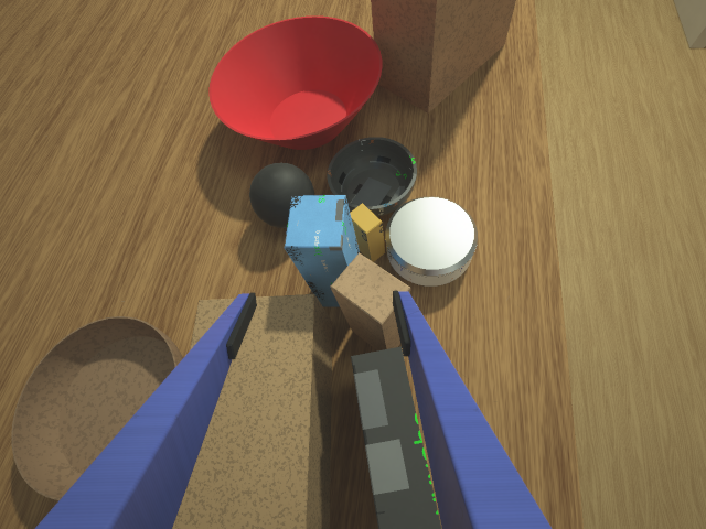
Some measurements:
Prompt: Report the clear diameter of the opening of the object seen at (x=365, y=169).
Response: 8cm

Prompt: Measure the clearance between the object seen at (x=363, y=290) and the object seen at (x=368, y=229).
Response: 5cm

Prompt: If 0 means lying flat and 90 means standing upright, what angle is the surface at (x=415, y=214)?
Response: 0°

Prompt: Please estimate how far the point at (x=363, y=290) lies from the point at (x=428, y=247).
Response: 12cm

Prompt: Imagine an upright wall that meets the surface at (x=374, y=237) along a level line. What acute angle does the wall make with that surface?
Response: 0°

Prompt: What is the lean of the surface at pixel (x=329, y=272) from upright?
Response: 0°

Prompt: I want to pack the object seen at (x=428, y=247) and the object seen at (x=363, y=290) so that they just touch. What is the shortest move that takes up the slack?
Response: 4cm

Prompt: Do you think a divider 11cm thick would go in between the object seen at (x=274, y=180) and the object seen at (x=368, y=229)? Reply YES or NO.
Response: NO

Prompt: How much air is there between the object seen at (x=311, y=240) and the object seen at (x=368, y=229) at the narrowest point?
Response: 1cm

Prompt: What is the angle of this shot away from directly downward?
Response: 26°

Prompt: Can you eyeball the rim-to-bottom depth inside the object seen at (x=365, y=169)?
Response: 3cm

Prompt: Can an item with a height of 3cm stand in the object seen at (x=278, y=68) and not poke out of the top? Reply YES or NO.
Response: YES

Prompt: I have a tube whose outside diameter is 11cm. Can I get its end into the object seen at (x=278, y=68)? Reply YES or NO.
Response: YES

